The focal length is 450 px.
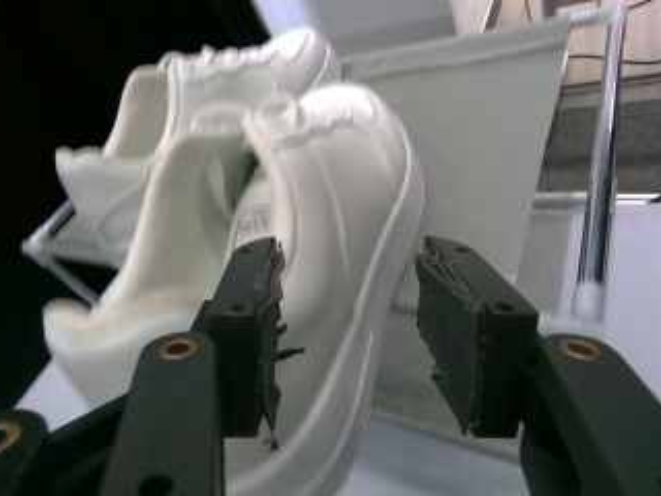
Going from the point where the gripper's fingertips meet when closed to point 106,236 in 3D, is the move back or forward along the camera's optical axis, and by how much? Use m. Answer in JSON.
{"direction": "forward", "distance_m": 0.164}

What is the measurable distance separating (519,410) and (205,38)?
64.32 inches

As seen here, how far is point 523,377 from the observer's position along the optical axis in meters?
0.075

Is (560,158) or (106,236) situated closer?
(106,236)

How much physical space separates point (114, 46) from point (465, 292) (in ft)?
5.003

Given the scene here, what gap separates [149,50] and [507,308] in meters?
1.527

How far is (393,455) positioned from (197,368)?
1.105ft

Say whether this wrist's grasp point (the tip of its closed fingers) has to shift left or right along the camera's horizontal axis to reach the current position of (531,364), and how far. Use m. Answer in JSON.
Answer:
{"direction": "right", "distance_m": 0.030}

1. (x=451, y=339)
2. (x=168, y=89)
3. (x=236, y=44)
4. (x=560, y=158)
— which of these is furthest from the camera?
(x=236, y=44)

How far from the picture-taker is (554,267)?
41.5 cm

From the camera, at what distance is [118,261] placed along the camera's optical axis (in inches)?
11.50

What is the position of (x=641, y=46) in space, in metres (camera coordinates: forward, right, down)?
(1.640, 1.105, -0.718)

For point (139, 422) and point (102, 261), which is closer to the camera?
point (139, 422)

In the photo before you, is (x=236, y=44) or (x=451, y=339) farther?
(x=236, y=44)

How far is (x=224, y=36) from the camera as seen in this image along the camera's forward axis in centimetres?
152.9

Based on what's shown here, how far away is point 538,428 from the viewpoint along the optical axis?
0.072 meters

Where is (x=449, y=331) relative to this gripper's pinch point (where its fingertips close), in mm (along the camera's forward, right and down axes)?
(-24, 19, 8)

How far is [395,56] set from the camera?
0.390 meters

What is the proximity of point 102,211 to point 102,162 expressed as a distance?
3.1cm

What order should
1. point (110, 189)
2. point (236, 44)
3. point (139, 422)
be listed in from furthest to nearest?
1. point (236, 44)
2. point (110, 189)
3. point (139, 422)

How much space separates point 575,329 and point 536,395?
0.127m

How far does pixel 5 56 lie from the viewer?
1090mm

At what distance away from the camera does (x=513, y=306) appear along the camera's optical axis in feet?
0.252

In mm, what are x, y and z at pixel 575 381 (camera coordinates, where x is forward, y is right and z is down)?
(64, 34, 19)

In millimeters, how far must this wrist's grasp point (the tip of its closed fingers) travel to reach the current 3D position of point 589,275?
132

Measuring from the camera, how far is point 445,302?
0.091 meters

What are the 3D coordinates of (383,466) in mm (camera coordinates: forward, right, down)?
(357, 42, 173)
